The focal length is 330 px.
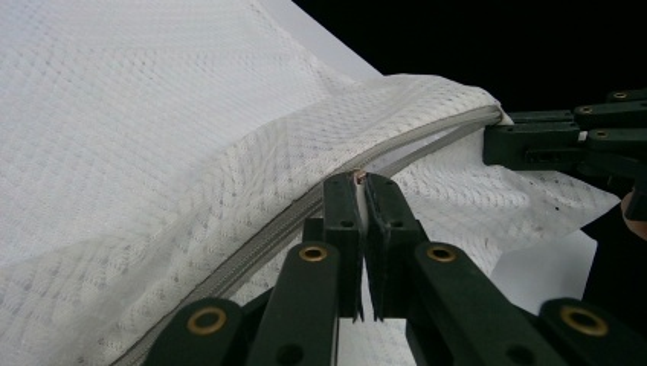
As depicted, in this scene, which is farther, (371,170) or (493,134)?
(493,134)

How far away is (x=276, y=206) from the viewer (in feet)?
0.326

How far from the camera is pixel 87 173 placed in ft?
0.503

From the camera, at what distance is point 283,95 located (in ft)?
0.855

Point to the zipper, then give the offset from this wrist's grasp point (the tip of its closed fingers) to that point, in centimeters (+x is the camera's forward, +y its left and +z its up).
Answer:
[267,229], offset (-1.3, 2.6, -0.7)

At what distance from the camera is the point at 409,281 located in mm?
75

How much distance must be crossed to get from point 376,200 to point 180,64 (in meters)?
0.210

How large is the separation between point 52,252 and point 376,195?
0.408 ft

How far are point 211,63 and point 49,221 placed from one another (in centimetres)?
16.5

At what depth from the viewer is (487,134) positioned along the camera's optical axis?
183 millimetres

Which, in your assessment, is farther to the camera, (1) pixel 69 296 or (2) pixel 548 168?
(2) pixel 548 168

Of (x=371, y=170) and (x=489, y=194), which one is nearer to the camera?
(x=371, y=170)

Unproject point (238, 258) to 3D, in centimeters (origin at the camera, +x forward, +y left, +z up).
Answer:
(10.0, 2.6, -2.3)

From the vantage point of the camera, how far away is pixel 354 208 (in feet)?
0.282

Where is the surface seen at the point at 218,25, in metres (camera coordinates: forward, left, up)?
(0.302, 0.096, 0.145)

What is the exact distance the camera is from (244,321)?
5.8 centimetres

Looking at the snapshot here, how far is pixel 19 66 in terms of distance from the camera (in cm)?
18.1

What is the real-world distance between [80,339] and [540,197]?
213mm
